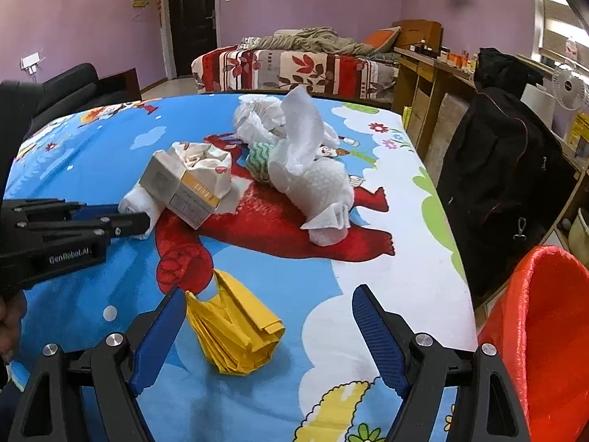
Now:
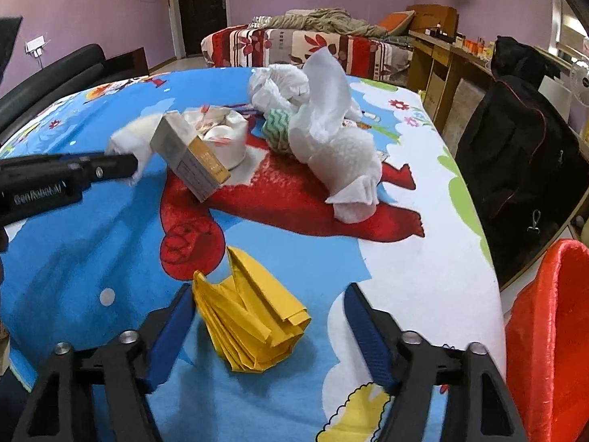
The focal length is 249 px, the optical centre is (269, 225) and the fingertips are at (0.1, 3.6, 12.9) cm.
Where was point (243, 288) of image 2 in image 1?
[228, 304]
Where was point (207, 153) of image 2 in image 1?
[198, 184]
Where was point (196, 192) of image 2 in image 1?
[189, 220]
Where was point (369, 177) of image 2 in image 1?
[341, 203]
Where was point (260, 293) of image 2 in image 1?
[242, 308]
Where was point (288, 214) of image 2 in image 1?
[269, 239]
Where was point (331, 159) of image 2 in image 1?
[306, 190]
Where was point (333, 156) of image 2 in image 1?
[307, 187]
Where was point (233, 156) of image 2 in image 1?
[222, 185]
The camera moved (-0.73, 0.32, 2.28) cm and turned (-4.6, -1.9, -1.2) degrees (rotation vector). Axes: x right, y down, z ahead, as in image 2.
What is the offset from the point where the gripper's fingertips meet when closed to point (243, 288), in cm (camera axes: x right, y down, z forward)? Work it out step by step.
Match in image 1: (228, 304)
Lens distortion: small
With the camera's turn undone = (228, 304) rotated by (4.6, 1.9, 1.2) degrees = (236, 281)
Parallax in x = 236 - 243 = -7 px, too small to triangulate
Depth ≈ 11.2 cm
Right of the camera = (x - centre x) · depth / focal length = (243 - 269) · 11.2 / 249 = -1.2 cm
Down from the camera = (y - centre y) · depth / focal length = (288 - 225) · 11.2 / 249 = 2.8 cm
Offset = (right, down, depth) - fingertips = (-1.2, 2.8, 11.2) - (0.1, 3.6, 12.9) = (-1.3, -0.8, -1.7) cm
Is that point where the fingertips would close? maybe
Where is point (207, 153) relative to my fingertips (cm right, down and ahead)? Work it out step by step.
Match in image 1: (198, 184)
Lens distortion: too large to triangulate
Depth ≈ 16.0 cm
Right of the camera ≈ -4.2 cm
Down from the camera ≈ -4.9 cm
Offset = (right, down, depth) - fingertips = (-4.2, -4.9, 16.0) - (0.1, 3.6, 12.9) = (-4.3, -8.5, 3.1) cm
Is that point where the fingertips would close? no
